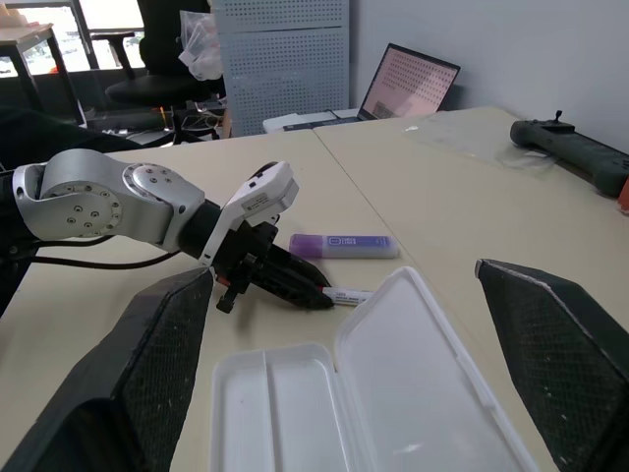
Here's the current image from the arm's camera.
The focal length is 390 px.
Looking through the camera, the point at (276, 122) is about 120.5 centimetres away.
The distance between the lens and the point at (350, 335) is 29.6 centimetres.
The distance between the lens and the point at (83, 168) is 29.4 centimetres.
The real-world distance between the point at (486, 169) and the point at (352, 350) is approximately 42.2 centimetres.
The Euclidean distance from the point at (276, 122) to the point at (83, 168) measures 96.2 centimetres.
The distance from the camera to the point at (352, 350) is 28.7 centimetres.
